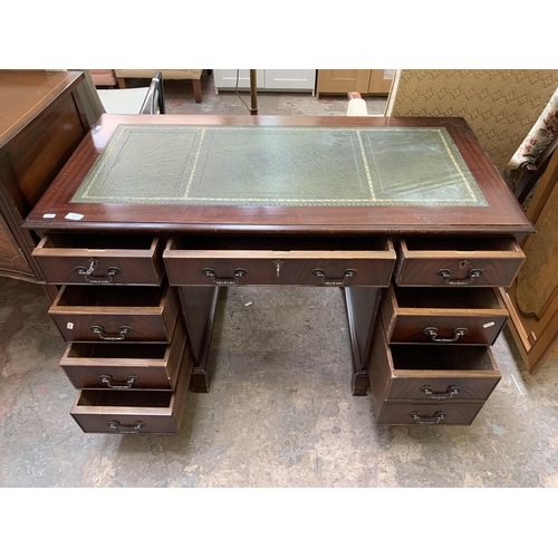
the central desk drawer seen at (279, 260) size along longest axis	2 ft
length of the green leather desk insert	3 ft
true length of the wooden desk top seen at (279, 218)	4 ft
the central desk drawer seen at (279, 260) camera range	5 ft
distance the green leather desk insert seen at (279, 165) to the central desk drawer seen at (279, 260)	1 ft
